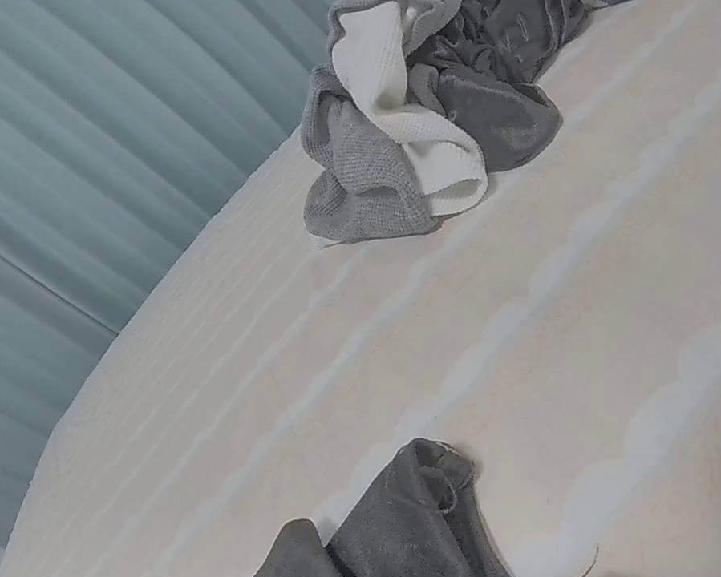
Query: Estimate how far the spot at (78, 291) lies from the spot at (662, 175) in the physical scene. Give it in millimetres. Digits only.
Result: 1774
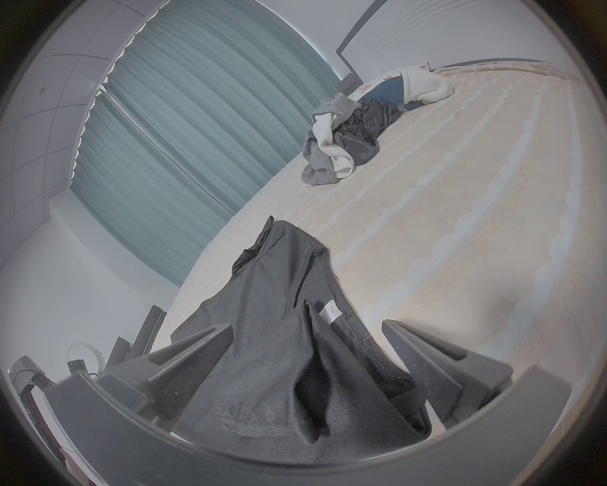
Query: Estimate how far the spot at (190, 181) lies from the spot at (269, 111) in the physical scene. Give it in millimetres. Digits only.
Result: 1081
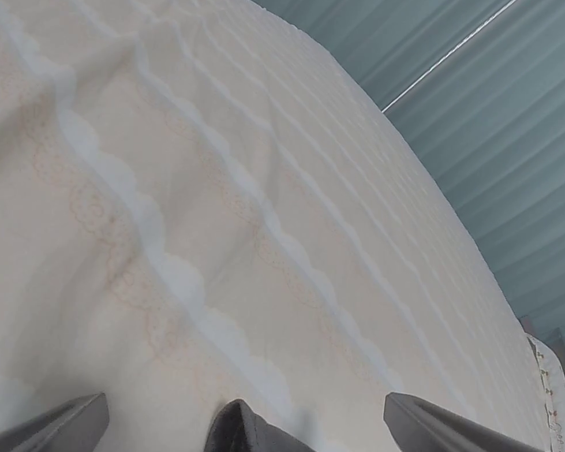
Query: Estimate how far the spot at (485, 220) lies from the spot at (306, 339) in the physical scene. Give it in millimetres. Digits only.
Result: 1609
